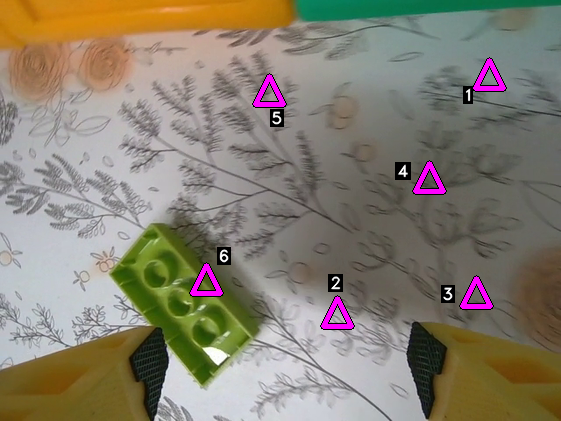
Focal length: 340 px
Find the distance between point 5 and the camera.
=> Roughly 146 millimeters.
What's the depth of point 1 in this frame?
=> Roughly 125 millimeters.
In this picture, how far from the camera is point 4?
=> Roughly 130 millimeters.
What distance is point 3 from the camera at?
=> Roughly 125 millimeters.
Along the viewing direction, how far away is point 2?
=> Roughly 137 millimeters.
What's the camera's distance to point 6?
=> Roughly 142 millimeters.
